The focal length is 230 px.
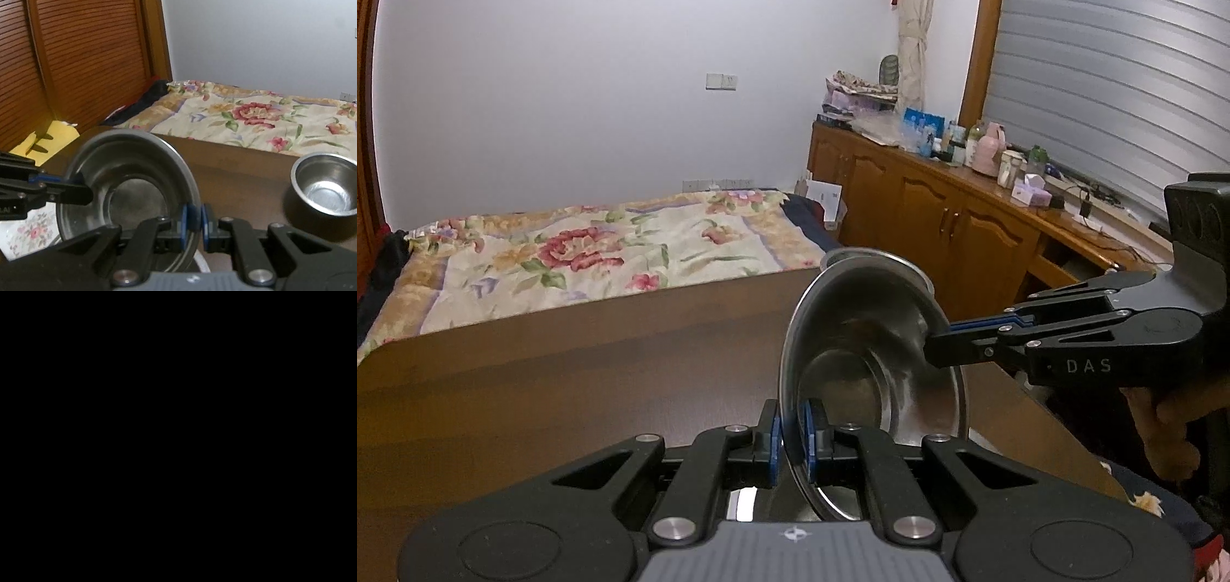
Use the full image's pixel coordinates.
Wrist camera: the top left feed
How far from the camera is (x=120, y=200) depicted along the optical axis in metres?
0.188

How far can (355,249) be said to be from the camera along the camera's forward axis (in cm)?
20.3

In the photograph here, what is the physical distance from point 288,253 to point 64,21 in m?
1.176

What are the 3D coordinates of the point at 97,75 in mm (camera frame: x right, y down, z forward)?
(-435, -374, 1139)

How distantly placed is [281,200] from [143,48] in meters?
1.339

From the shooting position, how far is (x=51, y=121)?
2.904 feet

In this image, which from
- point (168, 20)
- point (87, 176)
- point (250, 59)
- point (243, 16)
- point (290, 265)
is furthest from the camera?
point (168, 20)

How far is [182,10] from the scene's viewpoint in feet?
6.836

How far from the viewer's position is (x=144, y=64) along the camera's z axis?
143.3 centimetres

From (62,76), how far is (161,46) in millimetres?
1560

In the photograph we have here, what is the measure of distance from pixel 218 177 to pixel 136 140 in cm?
23.7

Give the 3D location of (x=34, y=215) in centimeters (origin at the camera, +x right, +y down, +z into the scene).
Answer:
(-25.2, 11.8, 32.9)

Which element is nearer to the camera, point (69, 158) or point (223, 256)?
point (223, 256)

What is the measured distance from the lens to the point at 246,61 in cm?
203.3

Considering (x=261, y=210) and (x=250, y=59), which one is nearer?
(x=261, y=210)

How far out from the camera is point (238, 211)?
305mm

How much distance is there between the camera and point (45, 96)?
3.041 feet
